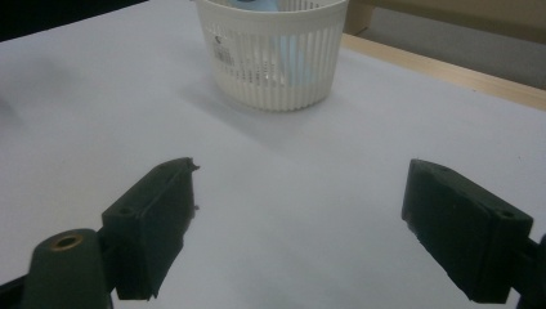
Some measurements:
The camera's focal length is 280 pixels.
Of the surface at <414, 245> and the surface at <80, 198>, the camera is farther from the surface at <80, 198>.
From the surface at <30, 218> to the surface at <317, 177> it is 0.22 m.
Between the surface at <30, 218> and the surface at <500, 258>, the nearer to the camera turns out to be the surface at <500, 258>.
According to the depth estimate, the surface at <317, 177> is 0.23 m from the camera.
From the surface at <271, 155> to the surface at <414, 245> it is 0.13 m.
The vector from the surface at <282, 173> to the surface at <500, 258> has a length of 0.18 m.
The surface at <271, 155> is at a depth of 0.25 m.
